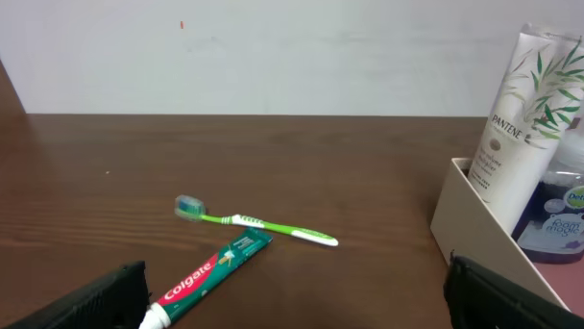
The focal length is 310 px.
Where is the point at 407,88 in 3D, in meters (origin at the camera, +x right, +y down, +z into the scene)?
(0.217, -0.143, 0.583)

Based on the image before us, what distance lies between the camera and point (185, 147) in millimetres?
510

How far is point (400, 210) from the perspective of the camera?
0.377 metres

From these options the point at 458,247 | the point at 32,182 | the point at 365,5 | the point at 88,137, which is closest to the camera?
the point at 458,247

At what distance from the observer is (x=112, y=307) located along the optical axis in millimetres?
81

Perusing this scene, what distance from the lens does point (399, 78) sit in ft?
1.882

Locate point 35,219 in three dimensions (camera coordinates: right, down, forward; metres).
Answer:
(-0.304, 0.065, 0.364)

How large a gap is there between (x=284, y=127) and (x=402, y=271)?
0.343m

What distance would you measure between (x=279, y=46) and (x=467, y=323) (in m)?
0.538

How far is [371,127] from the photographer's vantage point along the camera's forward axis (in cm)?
57.6

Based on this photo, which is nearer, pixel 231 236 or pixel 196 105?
pixel 231 236

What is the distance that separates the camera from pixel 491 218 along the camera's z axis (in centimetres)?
22.9

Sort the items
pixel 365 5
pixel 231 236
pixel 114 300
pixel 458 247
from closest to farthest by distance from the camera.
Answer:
pixel 114 300, pixel 458 247, pixel 231 236, pixel 365 5

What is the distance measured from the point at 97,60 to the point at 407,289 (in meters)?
0.632

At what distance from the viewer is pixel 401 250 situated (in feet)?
1.062

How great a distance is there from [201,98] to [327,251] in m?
0.420

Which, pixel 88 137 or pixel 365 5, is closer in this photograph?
pixel 365 5

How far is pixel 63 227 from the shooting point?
35.3 centimetres

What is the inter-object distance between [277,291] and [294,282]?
0.061ft

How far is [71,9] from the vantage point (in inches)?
20.85

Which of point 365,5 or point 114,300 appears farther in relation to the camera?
point 365,5

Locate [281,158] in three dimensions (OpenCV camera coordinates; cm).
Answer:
(-1.5, -1.0, 48.2)

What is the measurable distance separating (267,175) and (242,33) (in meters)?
0.269
